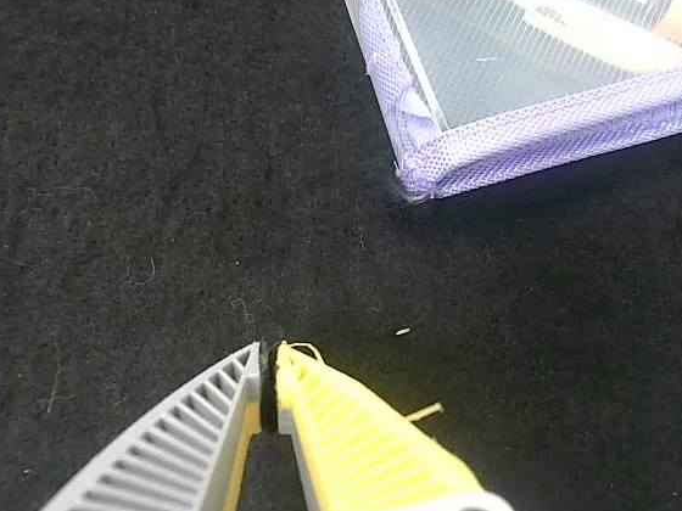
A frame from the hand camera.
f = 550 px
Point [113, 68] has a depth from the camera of 178 millimetres.
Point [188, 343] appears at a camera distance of 160 millimetres.
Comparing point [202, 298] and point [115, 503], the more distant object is point [202, 298].
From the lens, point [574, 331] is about 167 millimetres away.
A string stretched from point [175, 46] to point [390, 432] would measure 144 millimetres.
